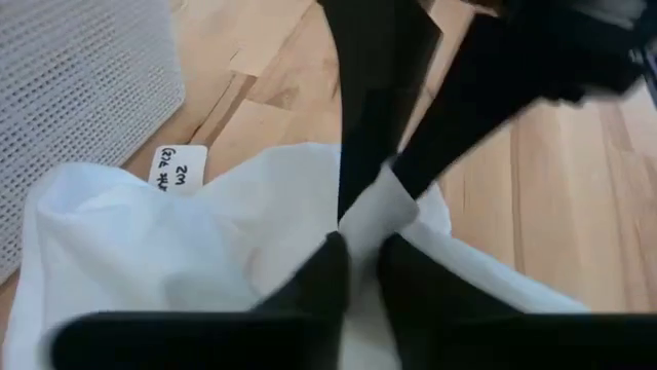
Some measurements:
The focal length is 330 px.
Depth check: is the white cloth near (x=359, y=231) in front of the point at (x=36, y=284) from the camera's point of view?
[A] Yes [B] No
[A]
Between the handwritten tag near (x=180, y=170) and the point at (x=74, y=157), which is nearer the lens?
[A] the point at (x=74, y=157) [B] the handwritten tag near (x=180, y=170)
[A]
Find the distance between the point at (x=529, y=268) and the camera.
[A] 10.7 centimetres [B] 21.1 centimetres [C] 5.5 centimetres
[B]
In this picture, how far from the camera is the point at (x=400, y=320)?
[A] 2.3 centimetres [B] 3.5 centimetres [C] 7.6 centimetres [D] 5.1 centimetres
[C]
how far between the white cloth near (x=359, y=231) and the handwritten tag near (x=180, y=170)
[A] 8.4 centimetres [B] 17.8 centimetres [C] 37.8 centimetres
[B]
